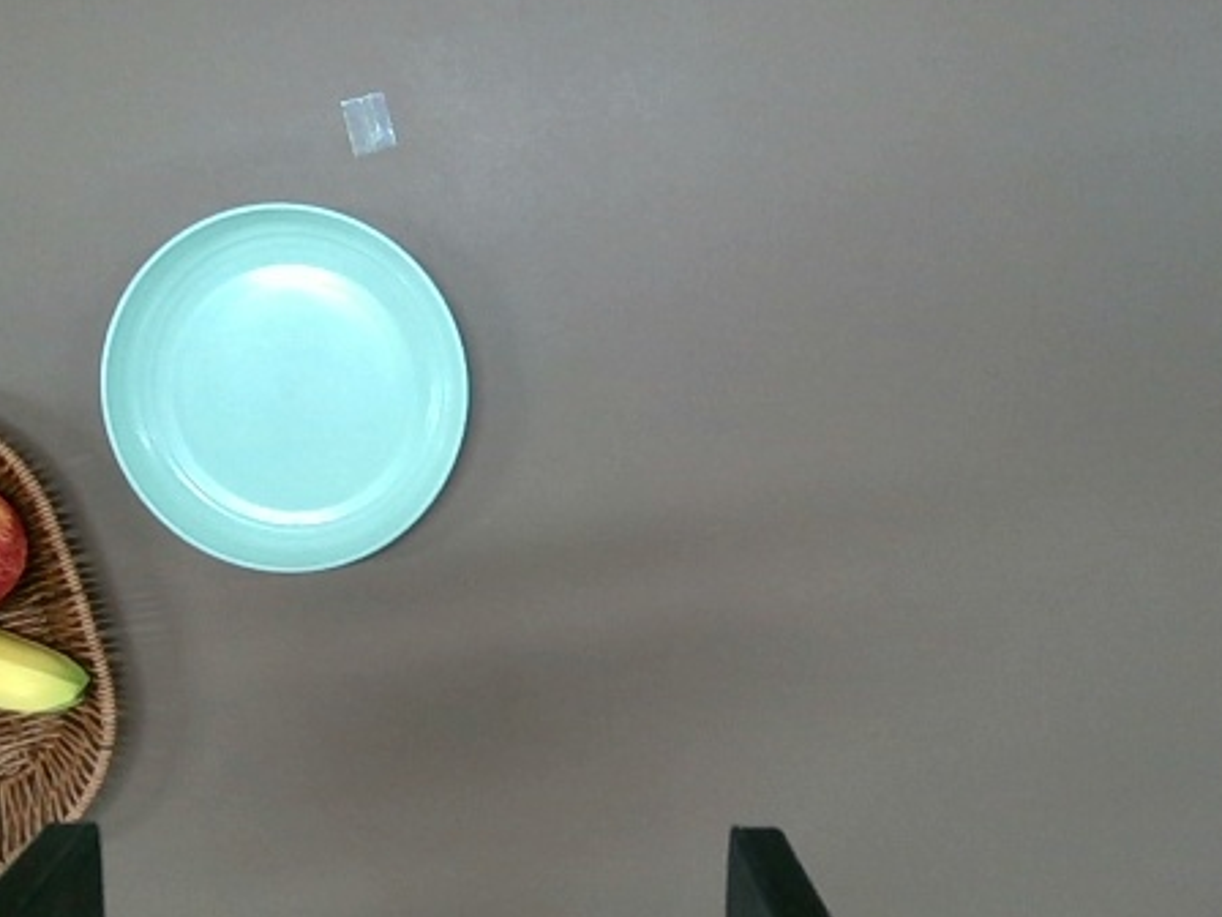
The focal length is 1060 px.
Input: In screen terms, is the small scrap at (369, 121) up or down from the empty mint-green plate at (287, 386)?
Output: up
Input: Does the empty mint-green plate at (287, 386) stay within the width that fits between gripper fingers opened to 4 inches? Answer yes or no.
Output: no
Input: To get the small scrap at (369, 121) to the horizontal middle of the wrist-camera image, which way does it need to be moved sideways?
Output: right
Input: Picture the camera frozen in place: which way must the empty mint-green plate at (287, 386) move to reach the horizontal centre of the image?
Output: right
